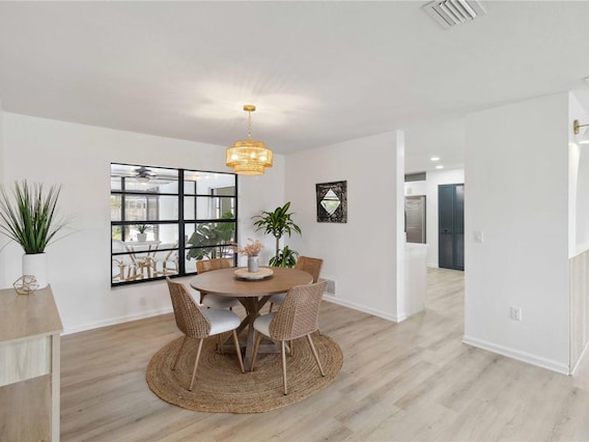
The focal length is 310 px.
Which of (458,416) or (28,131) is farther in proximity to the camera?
(28,131)

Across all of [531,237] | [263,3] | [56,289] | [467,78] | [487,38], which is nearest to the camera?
[263,3]

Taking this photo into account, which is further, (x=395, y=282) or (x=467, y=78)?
(x=395, y=282)

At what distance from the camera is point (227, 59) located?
2.22 metres

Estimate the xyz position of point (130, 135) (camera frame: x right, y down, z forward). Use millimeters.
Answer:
(-2188, -1138, 4191)

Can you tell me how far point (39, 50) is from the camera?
209cm

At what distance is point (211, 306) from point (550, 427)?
290cm

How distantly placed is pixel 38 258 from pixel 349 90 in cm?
287

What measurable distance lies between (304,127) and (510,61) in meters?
2.21

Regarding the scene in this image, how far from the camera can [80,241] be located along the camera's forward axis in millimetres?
3840

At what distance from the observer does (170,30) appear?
1.87 metres

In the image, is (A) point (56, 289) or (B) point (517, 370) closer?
(B) point (517, 370)

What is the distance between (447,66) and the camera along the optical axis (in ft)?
7.68

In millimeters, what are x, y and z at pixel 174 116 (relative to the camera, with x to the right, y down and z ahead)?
(-1334, -1160, 3506)

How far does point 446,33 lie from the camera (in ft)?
6.26

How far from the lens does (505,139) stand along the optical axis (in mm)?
3172

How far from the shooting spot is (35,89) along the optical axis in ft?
9.09

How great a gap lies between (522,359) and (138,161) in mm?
4975

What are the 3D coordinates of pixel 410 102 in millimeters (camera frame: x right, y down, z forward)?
(1135, -1165, 3092)

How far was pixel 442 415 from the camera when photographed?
222 centimetres

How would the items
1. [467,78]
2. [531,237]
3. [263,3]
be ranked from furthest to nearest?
[531,237] → [467,78] → [263,3]

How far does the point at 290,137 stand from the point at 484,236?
2726 mm

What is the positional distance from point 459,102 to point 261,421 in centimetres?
327
